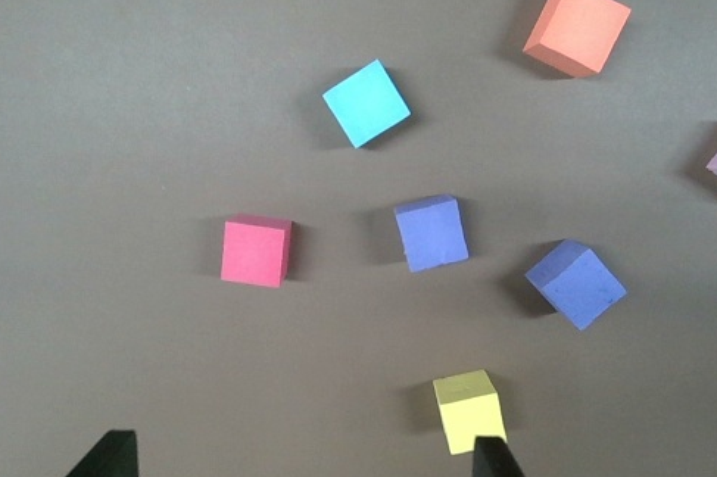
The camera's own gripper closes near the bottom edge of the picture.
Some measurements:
Question: How far ahead of the fingertips is the light blue block located at [430, 223], measured along the gripper's pointing direction? Round it. Write numbers in words.
Answer: thirty-nine centimetres

Question: The light blue block located at [430, 223] is the target. How far do I shift sideways and vertically to align? Round it. Write numbers in words.
Answer: nine centimetres to the right and six centimetres up

